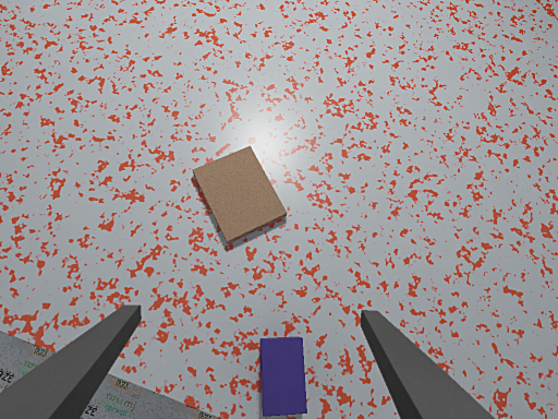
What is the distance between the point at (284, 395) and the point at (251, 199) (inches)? 9 in
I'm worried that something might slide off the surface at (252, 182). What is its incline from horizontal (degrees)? 0°
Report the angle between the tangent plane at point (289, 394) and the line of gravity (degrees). 90°
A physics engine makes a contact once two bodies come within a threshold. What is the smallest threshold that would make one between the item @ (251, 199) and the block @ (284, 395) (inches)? 5 in
